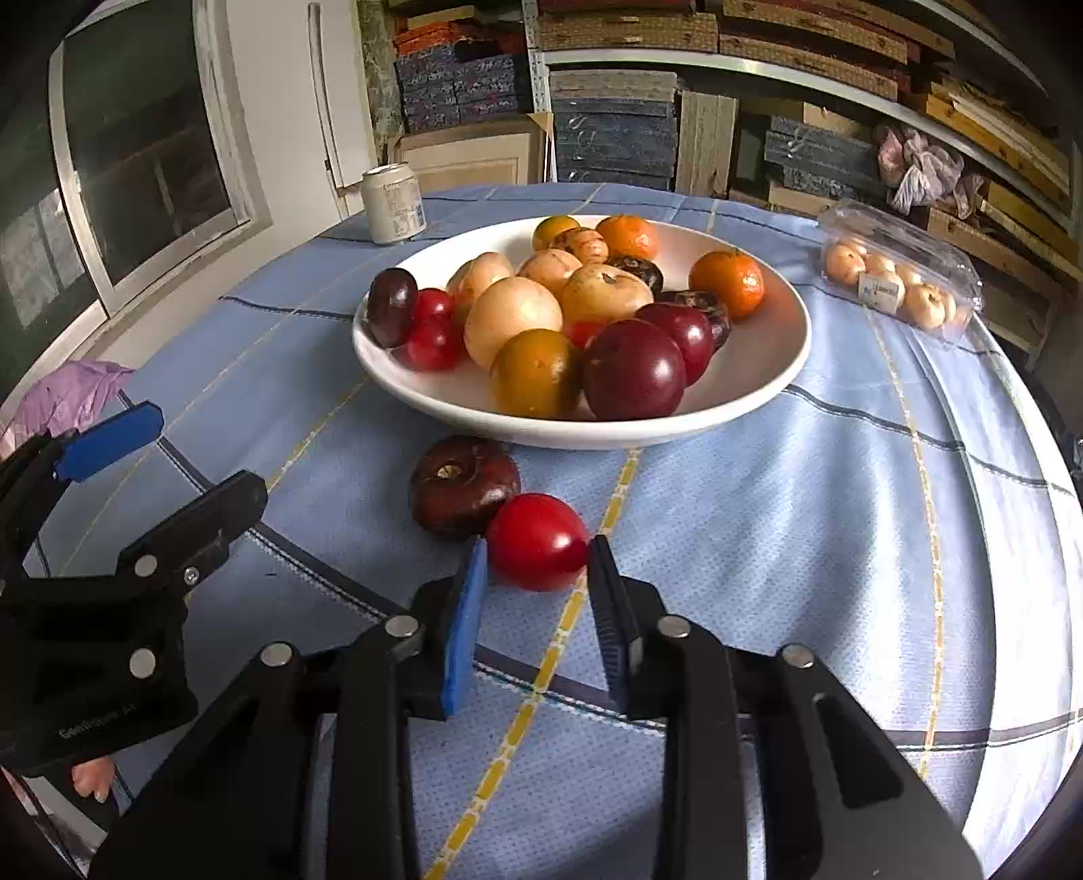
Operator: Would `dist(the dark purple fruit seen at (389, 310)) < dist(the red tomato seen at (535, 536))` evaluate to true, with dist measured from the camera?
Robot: No.
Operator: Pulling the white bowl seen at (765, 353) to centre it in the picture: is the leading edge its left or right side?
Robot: Left.
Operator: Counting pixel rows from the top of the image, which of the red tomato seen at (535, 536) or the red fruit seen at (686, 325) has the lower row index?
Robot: The red fruit.
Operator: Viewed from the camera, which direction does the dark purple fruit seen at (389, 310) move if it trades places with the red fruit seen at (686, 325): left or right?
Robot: Right.
